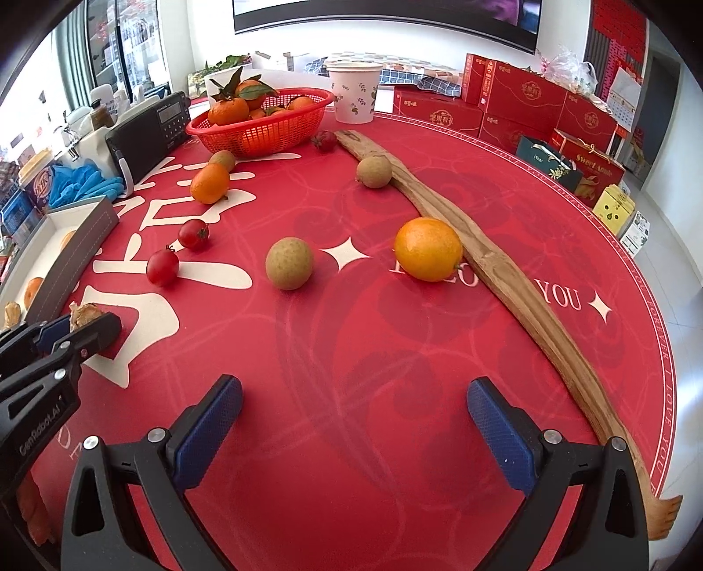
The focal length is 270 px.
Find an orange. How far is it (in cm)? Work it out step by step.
Location: (427, 249)
Endpoints: (396, 233), (459, 264)
Size in the image = √((459 - 396)² + (264 - 233)²) = 70 px
Real size ≈ 3.6 cm
Distance = focal length · real size / size in the image = 270 · 3.6 / 70 = 13.9 cm
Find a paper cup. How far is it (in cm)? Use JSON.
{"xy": [355, 92], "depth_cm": 26.4}
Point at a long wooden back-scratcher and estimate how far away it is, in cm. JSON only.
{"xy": [497, 281], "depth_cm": 14.0}
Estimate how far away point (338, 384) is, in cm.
11.6
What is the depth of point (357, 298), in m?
0.143
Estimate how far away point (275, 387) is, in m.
0.114
